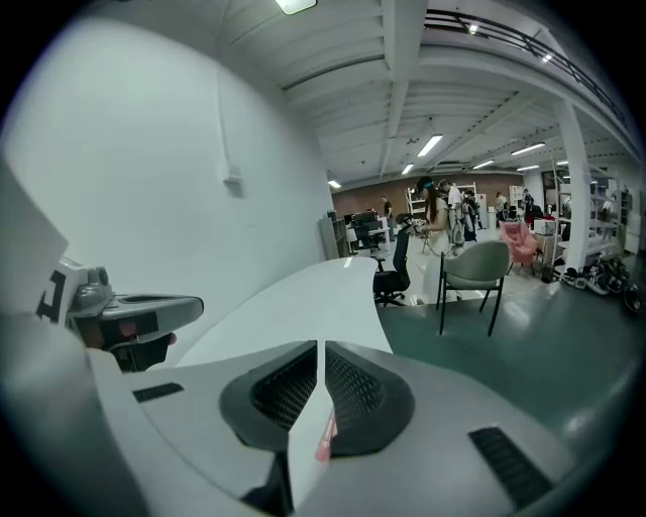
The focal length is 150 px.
**Question:** Under 150 centimeters from the camera, point x=373, y=272? True or false?
**Answer:** true

**Question:** Let me know the depth of point x=323, y=213. A rough figure will do.
**Answer:** approx. 179 centimeters

**Question:** What's the z-distance of point x=374, y=205 from the camera? A rough figure will do.
**Answer:** approx. 431 centimeters

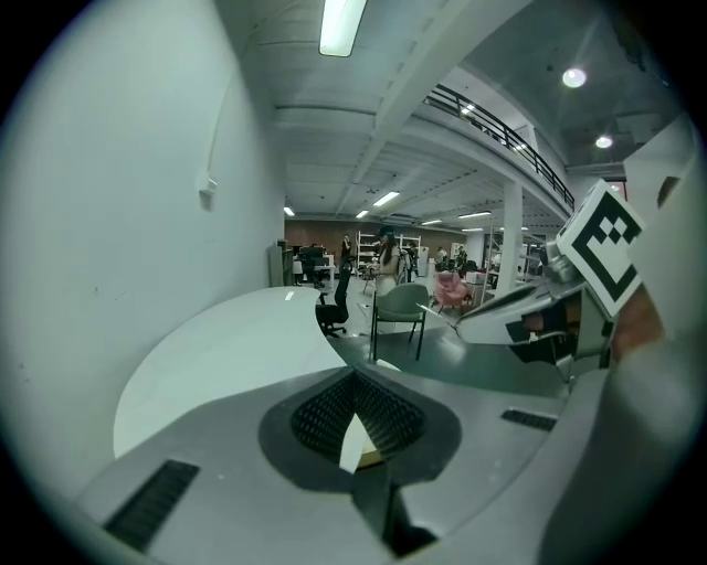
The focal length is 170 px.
**Question:** Under 600 centimeters from the camera, point x=315, y=267? True or false?
**Answer:** true

**Question:** Let me know the depth of point x=268, y=233. A rough figure will do.
**Answer:** approx. 165 centimeters

**Question:** What's the z-distance of point x=263, y=139 from the camera? A rough figure will do.
**Answer:** approx. 110 centimeters

